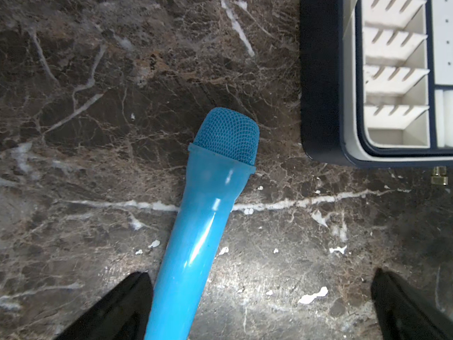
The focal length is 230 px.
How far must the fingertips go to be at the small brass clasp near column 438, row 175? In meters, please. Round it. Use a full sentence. From the fingertips, the distance to the small brass clasp near column 438, row 175 comes to 0.24 metres.
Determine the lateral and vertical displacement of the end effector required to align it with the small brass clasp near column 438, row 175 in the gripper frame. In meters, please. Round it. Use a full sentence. The in-plane displacement from the gripper axis to the small brass clasp near column 438, row 175 amounts to 0.19 metres right and 0.05 metres down.
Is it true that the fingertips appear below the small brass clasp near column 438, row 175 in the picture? Yes.
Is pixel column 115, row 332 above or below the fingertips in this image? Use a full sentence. Pixel column 115, row 332 appears below the fingertips in the image.
